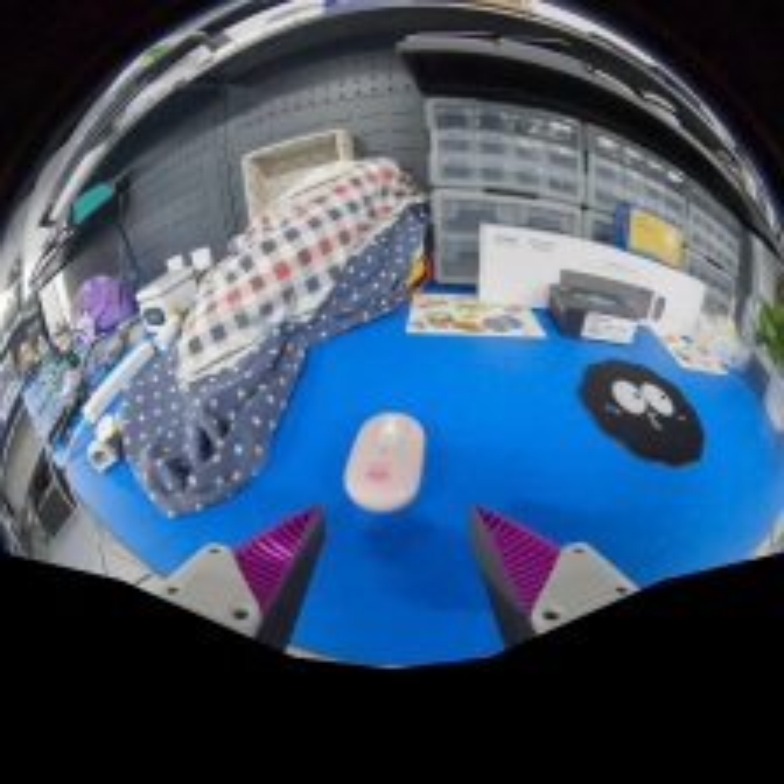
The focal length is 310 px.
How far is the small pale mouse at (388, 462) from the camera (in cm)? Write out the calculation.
True size ≈ 5.8 cm
Opposite edges: (348, 462), (421, 462)
Size in pixels = 421 - 348 = 73 px
Distance from the camera = focal length * true size / size in pixels = 310 * 5.8 / 73 = 24.6 cm
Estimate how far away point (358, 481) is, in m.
0.220
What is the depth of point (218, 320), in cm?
34.2
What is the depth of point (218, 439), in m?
0.257
